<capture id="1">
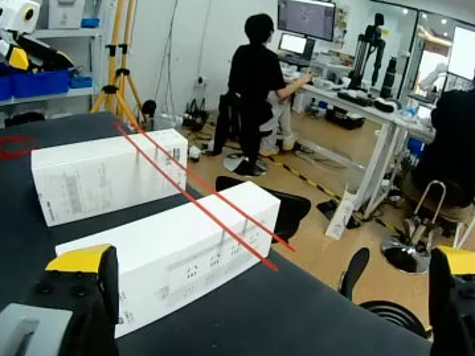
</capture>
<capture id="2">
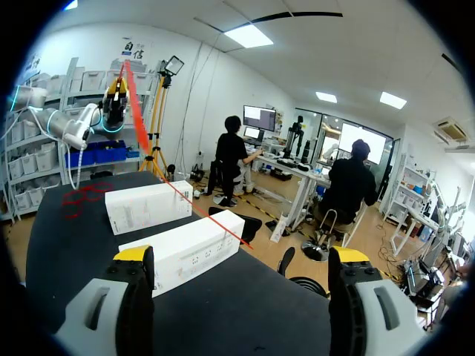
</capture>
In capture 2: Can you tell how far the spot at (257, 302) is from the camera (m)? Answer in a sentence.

The estimated depth of the spot at (257, 302) from the camera is 0.26 m.

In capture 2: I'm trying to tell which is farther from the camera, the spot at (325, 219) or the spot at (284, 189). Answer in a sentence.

Between the spot at (325, 219) and the spot at (284, 189), the one lying at greater depth is the spot at (284, 189).

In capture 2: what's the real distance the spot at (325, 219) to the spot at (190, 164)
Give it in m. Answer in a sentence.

The spot at (190, 164) lies at a distance from the spot at (325, 219) of about 2.57 m.

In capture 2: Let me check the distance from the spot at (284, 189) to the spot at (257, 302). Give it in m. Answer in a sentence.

The straight-line distance between the spot at (284, 189) and the spot at (257, 302) is 3.22 m.

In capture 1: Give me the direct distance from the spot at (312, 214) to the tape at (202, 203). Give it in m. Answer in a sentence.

The tape at (202, 203) lies at a distance from the spot at (312, 214) of about 1.62 m.

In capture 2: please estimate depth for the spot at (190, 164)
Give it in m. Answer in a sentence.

From the lens, the spot at (190, 164) is about 2.99 m away.

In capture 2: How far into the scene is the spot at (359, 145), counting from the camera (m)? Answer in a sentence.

The spot at (359, 145) lies at roughly 1.07 m from the camera.

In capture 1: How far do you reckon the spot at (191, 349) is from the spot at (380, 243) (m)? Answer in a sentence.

The actual distance between the spot at (191, 349) and the spot at (380, 243) is close to 1.69 m.

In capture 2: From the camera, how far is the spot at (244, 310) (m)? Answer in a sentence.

The distance between the lens and the spot at (244, 310) is 0.24 m.

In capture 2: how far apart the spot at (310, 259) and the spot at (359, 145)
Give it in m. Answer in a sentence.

Going straight from the spot at (310, 259) to the spot at (359, 145) covers 1.23 m.

